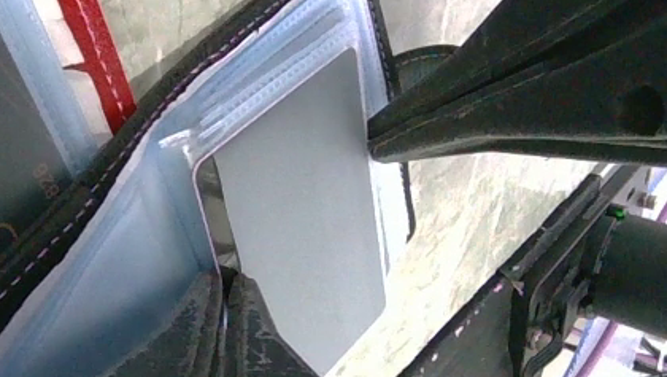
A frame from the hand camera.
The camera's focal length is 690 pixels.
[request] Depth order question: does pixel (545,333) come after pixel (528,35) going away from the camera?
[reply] Yes
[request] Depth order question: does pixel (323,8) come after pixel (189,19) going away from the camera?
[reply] Yes
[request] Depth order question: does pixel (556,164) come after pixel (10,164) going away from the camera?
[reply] Yes
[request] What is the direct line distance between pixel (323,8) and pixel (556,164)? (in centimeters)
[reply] 22.5
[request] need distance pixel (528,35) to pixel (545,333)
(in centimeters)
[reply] 27.7
